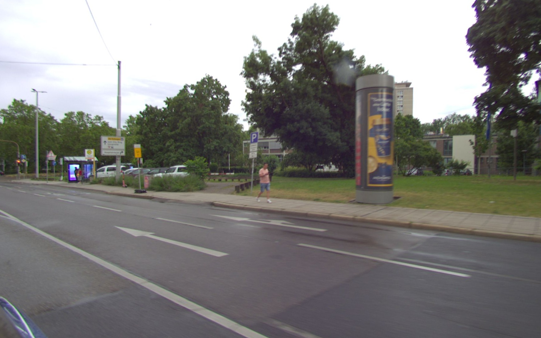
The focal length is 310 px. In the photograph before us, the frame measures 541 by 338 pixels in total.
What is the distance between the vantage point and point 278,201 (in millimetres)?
13391

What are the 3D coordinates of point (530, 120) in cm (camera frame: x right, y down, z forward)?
(1563, -282, 1873)

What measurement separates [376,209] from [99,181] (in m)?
29.1

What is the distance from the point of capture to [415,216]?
357 inches

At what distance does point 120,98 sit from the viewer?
2757cm

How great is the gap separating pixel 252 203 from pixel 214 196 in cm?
395

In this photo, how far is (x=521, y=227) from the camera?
7.21 m

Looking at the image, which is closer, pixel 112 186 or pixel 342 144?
pixel 342 144

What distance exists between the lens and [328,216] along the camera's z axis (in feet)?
33.0

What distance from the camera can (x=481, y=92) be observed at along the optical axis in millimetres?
19990

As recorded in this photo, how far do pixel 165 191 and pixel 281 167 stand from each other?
24647 mm

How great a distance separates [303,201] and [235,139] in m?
46.1

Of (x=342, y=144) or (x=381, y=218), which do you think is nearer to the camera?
(x=381, y=218)

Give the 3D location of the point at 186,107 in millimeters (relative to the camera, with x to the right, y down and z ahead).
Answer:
(-15206, -10892, 56634)

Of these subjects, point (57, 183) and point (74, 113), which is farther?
point (74, 113)

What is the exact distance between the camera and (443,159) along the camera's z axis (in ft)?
118

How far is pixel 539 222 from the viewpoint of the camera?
765 centimetres

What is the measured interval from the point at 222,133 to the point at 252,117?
35398 millimetres

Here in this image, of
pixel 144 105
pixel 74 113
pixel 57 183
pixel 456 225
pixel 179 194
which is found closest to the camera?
pixel 456 225

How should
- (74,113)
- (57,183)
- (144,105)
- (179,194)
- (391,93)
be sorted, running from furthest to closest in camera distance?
(74,113) → (144,105) → (57,183) → (179,194) → (391,93)

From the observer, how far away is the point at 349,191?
14817mm

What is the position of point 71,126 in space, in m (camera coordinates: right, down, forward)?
(-46.35, -9.60, 73.31)

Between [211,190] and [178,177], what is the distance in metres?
2.66
